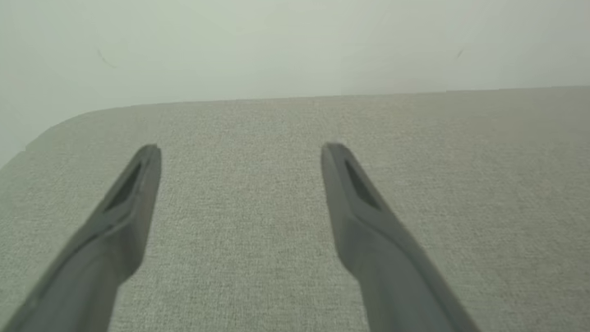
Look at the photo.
The estimated depth of pixel (70, 19) from the camera is 612 millimetres.
From the viewpoint of this photo, pixel (580, 223) is 303 millimetres away.
Pixel (297, 88) appears at a camera distance of 698 millimetres.
Out of pixel (225, 168) and pixel (129, 102), the one further from the camera is pixel (129, 102).
